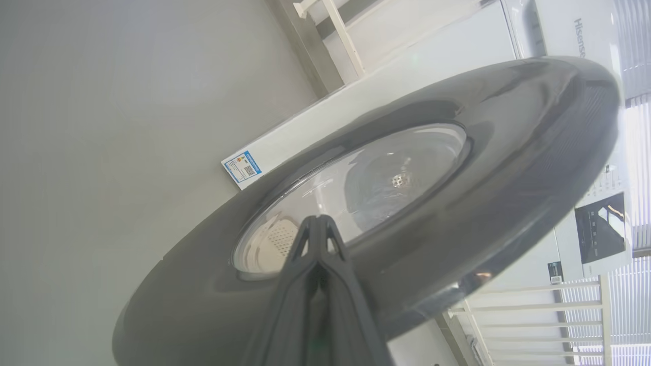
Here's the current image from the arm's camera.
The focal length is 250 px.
how far between the surface at x=200, y=165 and the surface at x=130, y=130
Measure in metres. Digits only. 0.175
distance from camera to the surface at x=200, y=165? Measure in metres. Digits only. 0.684
Where along the depth axis is the surface at x=62, y=234, counting from the camera? Measure in metres. Digits only. 0.410
Quick one: the surface at x=126, y=165 or the surface at x=70, y=141, which is farther out from the camera? surface at x=126, y=165
